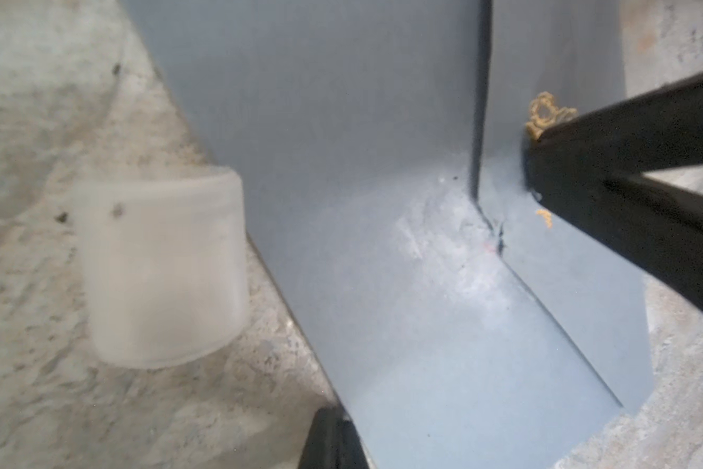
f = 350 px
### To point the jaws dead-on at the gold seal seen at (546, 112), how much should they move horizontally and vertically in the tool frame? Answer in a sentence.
It's 0.059 meters right and 0.070 meters up in the gripper's frame.

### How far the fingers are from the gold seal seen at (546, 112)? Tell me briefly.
The gold seal seen at (546, 112) is 0.098 meters away.

